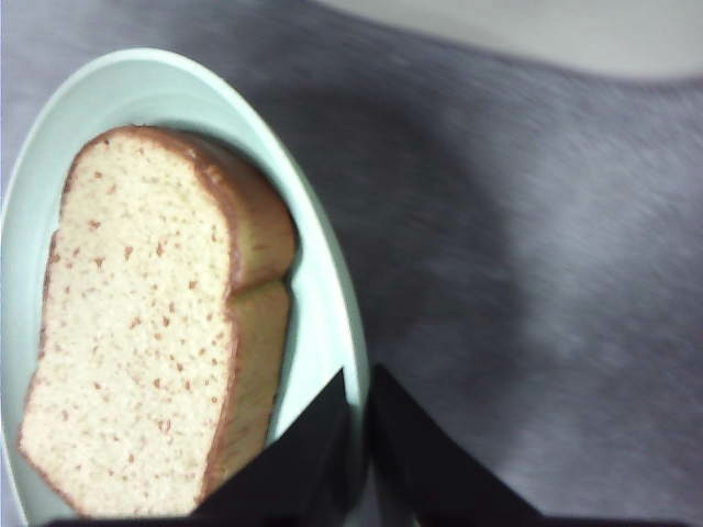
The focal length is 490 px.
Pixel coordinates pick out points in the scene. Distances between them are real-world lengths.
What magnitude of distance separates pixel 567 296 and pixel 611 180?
0.036 meters

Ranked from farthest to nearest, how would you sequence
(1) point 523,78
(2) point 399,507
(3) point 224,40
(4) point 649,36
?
(3) point 224,40, (1) point 523,78, (4) point 649,36, (2) point 399,507

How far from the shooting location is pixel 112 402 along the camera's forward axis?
0.155 m

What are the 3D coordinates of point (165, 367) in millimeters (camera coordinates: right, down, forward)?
(-57, 31, 145)

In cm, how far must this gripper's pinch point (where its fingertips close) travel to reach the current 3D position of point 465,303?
4.8

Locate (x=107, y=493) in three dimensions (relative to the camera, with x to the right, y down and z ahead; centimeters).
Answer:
(-8.0, 7.3, 15.6)

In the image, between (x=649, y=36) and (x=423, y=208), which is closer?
(x=649, y=36)

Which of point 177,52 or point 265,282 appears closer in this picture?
point 265,282

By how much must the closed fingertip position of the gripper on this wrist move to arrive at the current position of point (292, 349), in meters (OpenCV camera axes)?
(-0.020, -0.005, 0.015)

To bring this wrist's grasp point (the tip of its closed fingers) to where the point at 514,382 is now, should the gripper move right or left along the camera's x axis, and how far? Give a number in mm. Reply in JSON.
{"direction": "right", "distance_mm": 44}

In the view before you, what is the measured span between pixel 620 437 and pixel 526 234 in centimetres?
6.1

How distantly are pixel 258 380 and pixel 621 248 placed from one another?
108 mm

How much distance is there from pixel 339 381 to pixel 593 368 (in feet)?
0.244

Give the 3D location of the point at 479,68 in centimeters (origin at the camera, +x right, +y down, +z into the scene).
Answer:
(4.0, -6.6, 16.9)

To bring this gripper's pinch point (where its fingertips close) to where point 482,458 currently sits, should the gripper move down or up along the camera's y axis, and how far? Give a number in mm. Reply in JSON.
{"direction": "down", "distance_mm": 28}

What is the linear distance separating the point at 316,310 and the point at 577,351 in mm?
74

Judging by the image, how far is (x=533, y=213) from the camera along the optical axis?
0.152m

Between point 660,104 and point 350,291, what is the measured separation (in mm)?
108

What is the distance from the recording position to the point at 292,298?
13.9 cm

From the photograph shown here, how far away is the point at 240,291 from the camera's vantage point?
134 mm

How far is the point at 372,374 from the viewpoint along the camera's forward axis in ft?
0.371

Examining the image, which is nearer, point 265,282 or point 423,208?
point 265,282

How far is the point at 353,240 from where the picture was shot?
176 mm

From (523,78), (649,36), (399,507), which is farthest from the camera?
(523,78)

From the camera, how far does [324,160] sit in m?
0.189

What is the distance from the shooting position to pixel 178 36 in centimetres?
24.2

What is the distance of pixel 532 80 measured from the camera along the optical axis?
16.0cm
